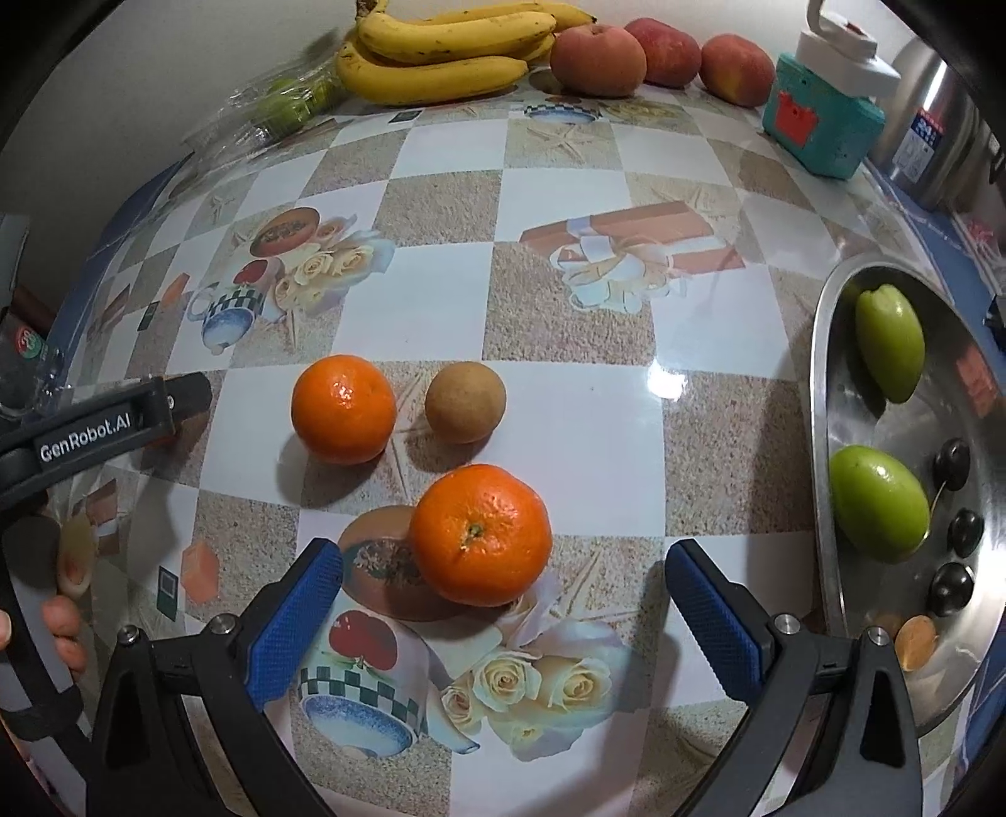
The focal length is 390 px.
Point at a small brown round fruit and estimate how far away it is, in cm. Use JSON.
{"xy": [465, 401], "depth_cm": 11.6}
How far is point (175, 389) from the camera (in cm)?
11.8
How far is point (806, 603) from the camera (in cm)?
10.1
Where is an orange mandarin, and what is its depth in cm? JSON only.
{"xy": [481, 533], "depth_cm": 9.3}
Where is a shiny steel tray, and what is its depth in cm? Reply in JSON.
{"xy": [824, 440], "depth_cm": 8.8}
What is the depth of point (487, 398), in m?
0.118
